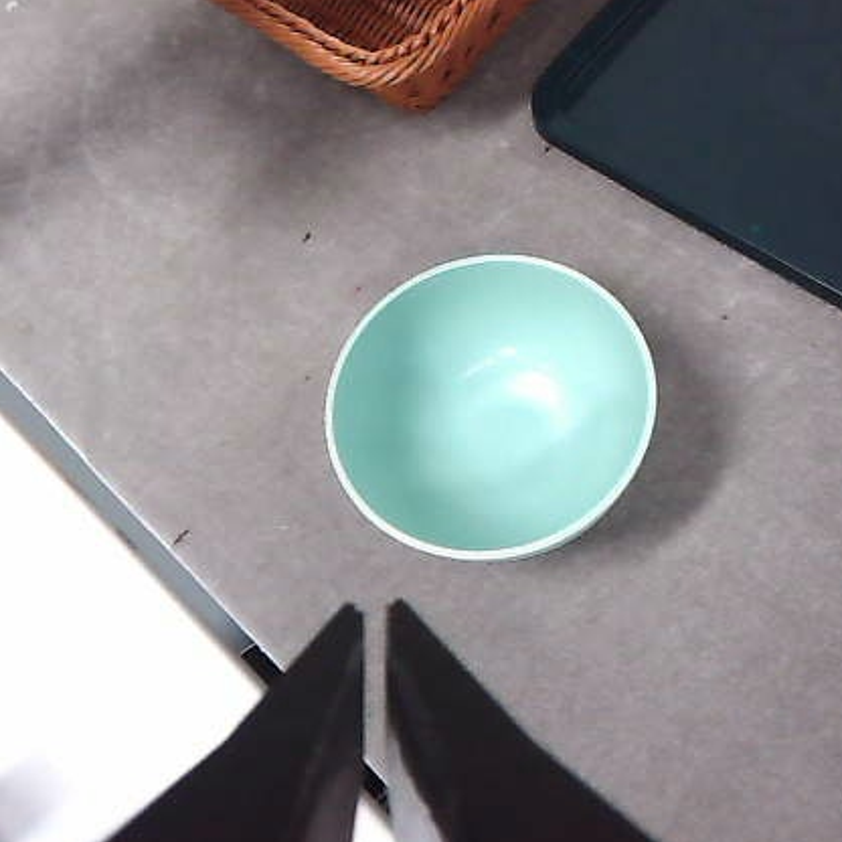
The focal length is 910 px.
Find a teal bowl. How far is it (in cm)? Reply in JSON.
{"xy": [490, 395], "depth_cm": 38.4}
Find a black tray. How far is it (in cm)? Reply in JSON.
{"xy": [792, 88], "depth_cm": 40.2}
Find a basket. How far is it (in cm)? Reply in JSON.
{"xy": [405, 47], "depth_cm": 39.4}
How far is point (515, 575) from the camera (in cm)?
36.1
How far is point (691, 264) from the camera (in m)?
0.39
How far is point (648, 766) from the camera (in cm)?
32.1
